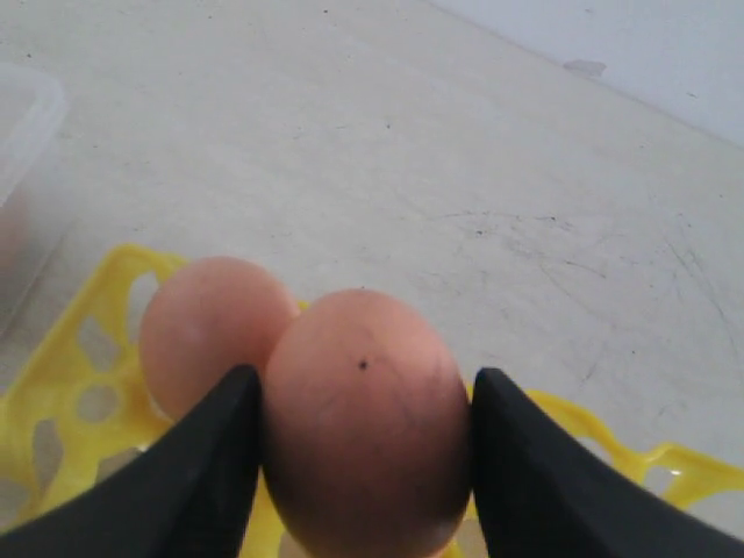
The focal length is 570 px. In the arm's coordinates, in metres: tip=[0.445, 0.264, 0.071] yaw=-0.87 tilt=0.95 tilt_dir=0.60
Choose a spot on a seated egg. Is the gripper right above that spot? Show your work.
Seated egg: pixel (209, 331)
Going straight down, the gripper lands at: (367, 406)
Gap right in the picture ~ -0.035 m
Gap up in the picture ~ 0.019 m
Picture right, in the arm's axes = (cos(yaw), sin(yaw)) = (cos(-0.87), sin(-0.87)) = (0.645, -0.764)
Picture up, in the arm's axes = (-sin(yaw), cos(yaw)) = (0.764, 0.645)
Move = gap right * picture right + gap up * picture up = -0.035 * (0.645, -0.764) + 0.019 * (0.764, 0.645) = (-0.008, 0.039) m
New position = tip + move = (0.445, 0.264) + (-0.008, 0.039) = (0.437, 0.303) m
Length of the move = sqrt((-0.008)**2 + 0.039**2) = 0.040 m
Lined up (within 0.02 m)? 0.040 >= 0.02, so no
